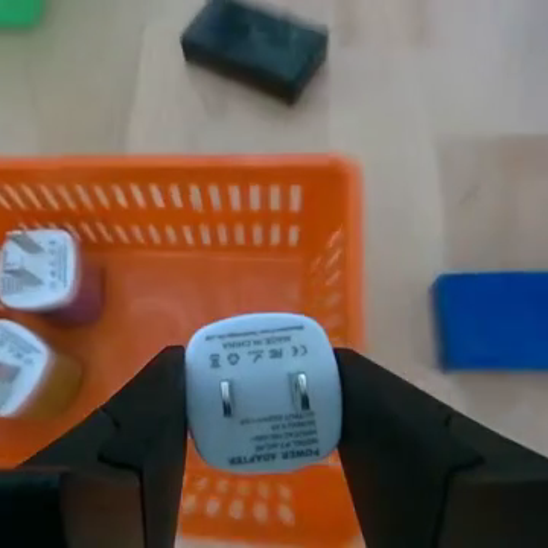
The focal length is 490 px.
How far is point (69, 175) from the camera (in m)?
0.163
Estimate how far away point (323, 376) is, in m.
0.093
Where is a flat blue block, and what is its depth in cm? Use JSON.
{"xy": [538, 321], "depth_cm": 16.0}
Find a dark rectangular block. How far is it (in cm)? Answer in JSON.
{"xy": [254, 49], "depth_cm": 20.8}
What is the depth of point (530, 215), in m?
0.187
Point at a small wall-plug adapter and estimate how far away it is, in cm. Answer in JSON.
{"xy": [262, 391], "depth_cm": 9.3}
